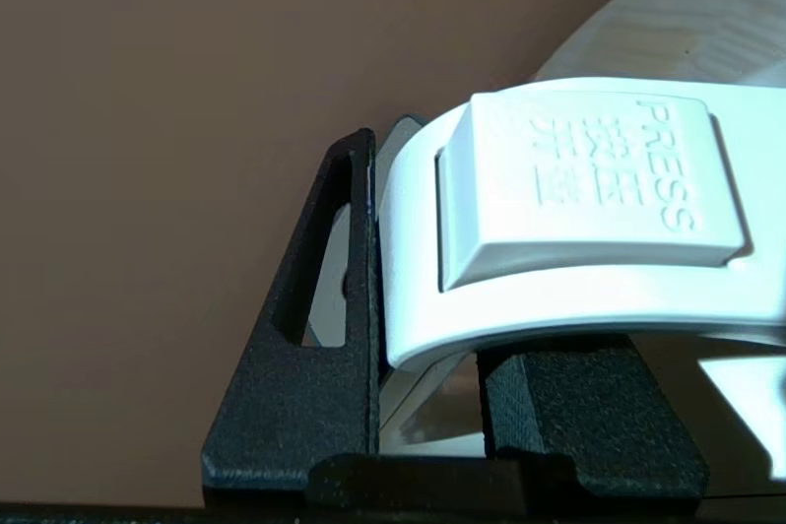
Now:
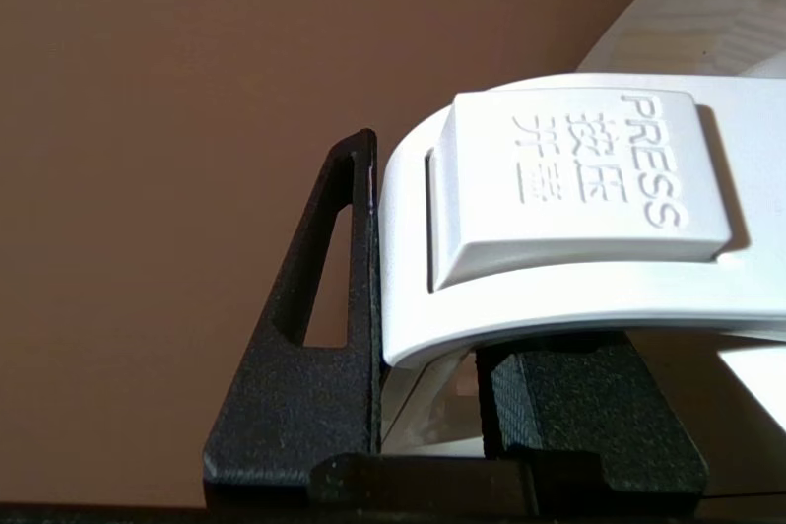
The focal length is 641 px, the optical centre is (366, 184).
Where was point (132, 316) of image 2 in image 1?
[59, 261]
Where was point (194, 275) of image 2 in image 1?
[132, 223]
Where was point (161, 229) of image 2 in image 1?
[101, 169]
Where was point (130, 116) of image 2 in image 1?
[79, 41]
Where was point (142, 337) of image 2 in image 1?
[68, 284]
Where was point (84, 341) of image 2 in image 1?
[2, 282]
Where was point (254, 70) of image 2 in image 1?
[222, 9]
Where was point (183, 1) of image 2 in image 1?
out of view
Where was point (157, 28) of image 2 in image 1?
out of view
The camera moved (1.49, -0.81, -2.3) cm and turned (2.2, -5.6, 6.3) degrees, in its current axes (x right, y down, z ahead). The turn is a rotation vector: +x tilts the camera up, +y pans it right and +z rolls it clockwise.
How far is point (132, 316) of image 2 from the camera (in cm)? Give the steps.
Same point in image 1: (59, 261)
Lens distortion: small
Corrected for the turn = (59, 261) rotated by (-2.2, 5.6, -6.3) degrees = (142, 311)
Disparity in x = 142 - 132 = 10 px
Pixels from centre = 142 - 366 = -224 px
Depth = (focal length * move right - pixels from centre * move ahead) / disparity = (641 * 1.49 - (-224) * (-2.3)) / 10 = (955.09 - 515.2) / 10 = 439.89 / 10 = 44.0 cm
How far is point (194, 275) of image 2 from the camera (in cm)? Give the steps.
Same point in image 1: (132, 223)
Lens distortion: small
Corrected for the turn = (132, 223) rotated by (-2.2, 5.6, -6.3) degrees = (207, 268)
Disparity in x = 207 - 194 = 13 px
Pixels from centre = 207 - 366 = -159 px
Depth = (focal length * move right - pixels from centre * move ahead) / disparity = (641 * 1.49 - (-159) * (-2.3)) / 13 = (955.09 - 365.7) / 13 = 589.39 / 13 = 45.3 cm
